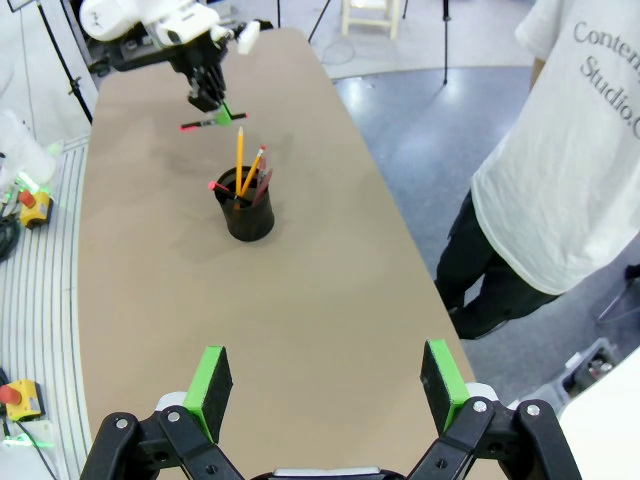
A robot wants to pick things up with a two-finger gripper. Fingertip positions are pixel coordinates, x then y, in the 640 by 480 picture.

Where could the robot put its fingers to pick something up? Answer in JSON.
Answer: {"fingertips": [[231, 178], [274, 197]]}

